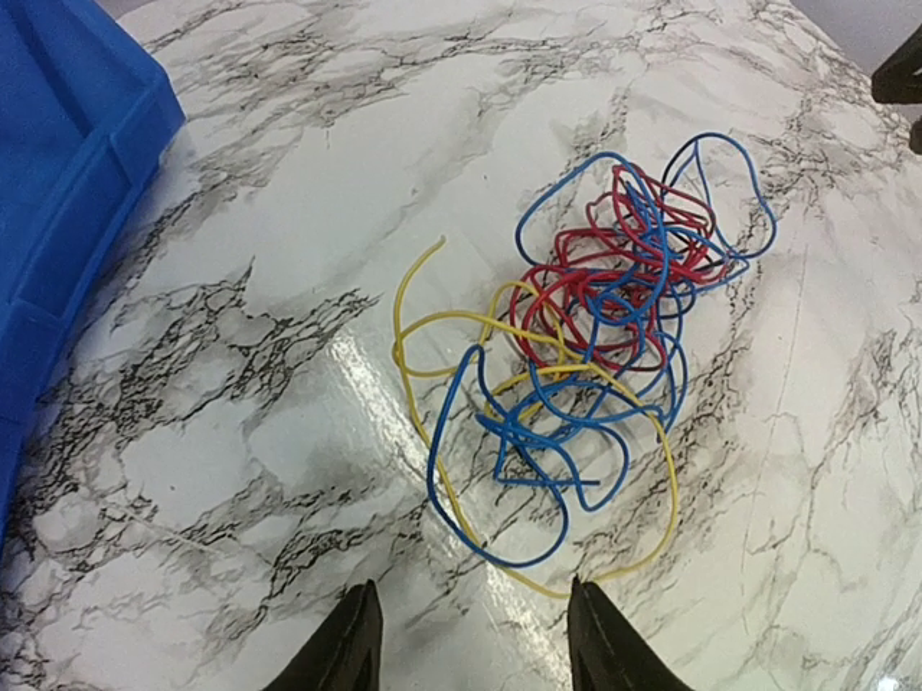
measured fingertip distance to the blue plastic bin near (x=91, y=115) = 26.3 centimeters
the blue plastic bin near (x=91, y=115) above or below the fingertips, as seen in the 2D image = above
